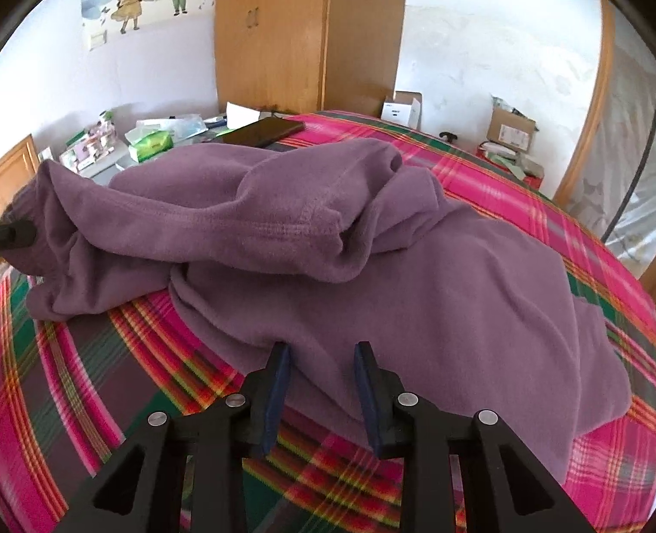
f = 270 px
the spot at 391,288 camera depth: 14.6 cm
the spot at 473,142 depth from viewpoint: 104.3 cm
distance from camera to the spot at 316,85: 84.8 cm
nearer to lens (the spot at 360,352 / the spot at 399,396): the spot at 399,396
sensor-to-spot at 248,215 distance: 11.8 cm
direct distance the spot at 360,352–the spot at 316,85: 104.2 cm
